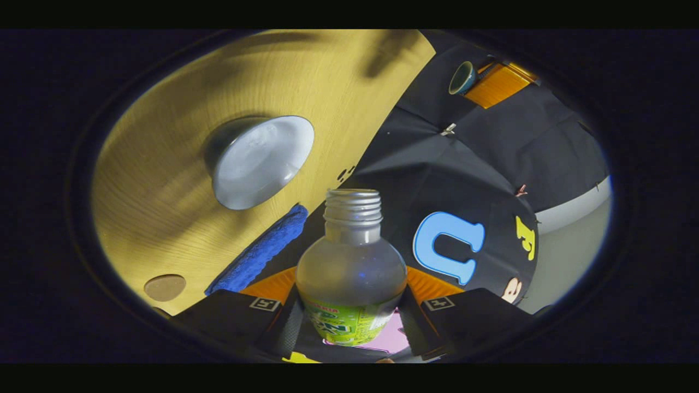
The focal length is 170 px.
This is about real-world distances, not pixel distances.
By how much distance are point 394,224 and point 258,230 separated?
1.374 feet

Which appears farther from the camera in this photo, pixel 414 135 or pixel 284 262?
pixel 414 135

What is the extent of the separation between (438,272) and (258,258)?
0.497 m

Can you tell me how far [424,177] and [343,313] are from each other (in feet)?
2.113

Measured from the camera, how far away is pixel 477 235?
47.7cm

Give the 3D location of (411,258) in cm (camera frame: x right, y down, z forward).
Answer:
(19.1, 17.3, 46.8)

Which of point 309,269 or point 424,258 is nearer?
point 309,269

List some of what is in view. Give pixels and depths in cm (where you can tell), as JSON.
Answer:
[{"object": "bottle", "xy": [351, 262], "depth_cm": 8.2}, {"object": "round brown coaster", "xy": [165, 287]}, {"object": "teacup", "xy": [256, 161]}]

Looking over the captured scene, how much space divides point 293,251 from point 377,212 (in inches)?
16.79

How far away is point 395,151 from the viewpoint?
24.80 inches

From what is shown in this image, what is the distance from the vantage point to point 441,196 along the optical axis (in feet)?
1.882

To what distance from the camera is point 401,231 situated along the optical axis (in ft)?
1.710

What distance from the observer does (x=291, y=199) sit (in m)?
0.305

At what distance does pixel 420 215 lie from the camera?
1.814 ft

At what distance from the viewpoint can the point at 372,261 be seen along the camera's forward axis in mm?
84

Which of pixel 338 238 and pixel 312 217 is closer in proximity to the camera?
pixel 338 238

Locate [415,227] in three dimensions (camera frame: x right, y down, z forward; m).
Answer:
(0.221, 0.069, 0.527)

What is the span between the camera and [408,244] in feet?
1.619
